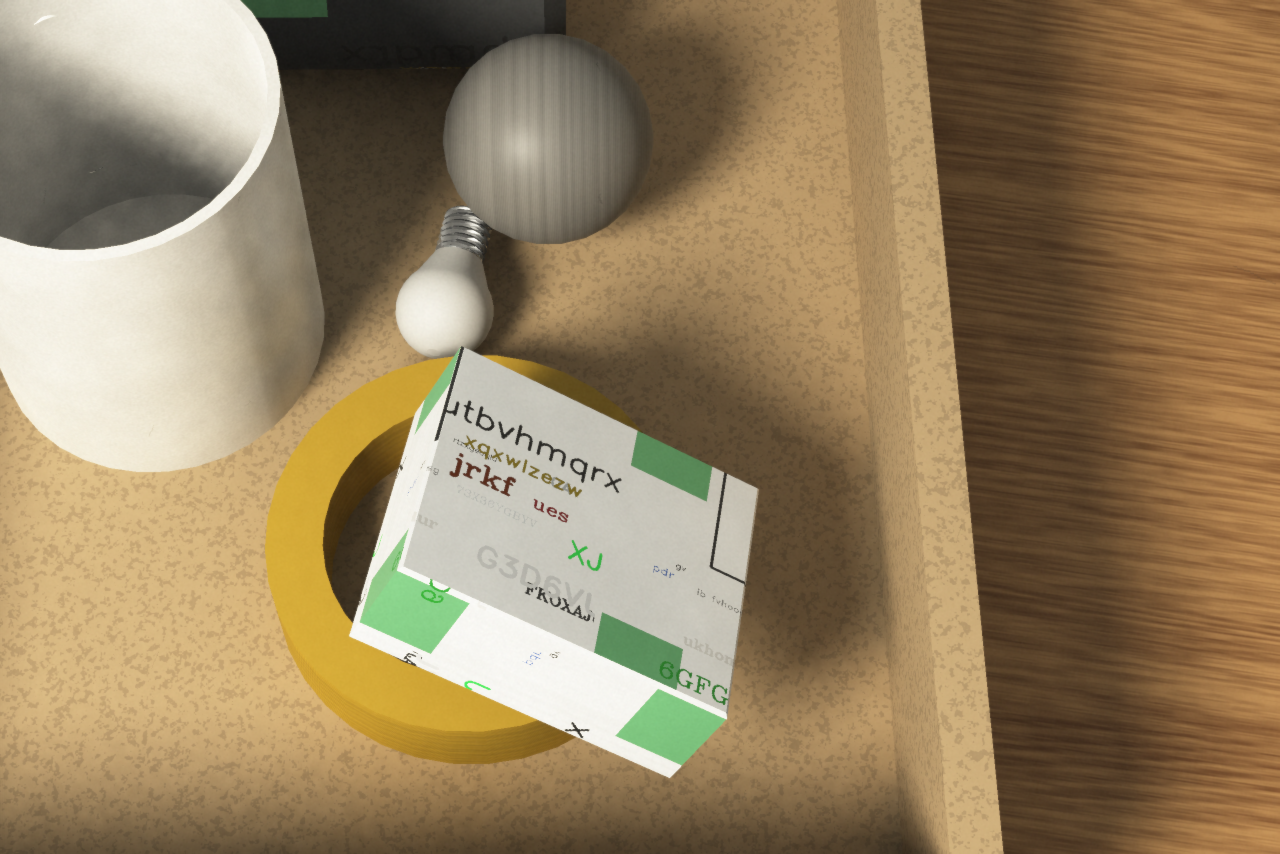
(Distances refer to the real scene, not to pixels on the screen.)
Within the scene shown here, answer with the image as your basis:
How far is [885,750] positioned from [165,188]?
10.03 inches

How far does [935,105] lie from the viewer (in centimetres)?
69.5

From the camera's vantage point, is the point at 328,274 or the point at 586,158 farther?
the point at 328,274

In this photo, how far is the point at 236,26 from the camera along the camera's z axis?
0.574 meters

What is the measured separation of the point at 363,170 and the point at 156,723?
0.570 ft

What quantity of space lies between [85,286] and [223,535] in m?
0.101

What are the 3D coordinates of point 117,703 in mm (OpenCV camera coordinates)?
(-133, 70, 601)

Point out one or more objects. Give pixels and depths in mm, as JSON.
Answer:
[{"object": "bulb", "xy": [449, 291], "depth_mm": 628}]

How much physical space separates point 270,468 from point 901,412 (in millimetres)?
172

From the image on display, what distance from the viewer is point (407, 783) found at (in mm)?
593

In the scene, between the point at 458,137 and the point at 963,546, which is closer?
the point at 963,546

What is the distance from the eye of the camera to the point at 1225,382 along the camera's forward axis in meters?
0.654

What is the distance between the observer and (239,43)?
22.87 inches

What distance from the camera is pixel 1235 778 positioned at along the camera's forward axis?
23.67 inches

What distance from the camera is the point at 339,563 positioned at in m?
0.620

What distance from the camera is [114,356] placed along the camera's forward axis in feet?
1.886

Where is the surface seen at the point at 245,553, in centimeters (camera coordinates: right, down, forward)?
(-10.4, 3.3, 62.1)
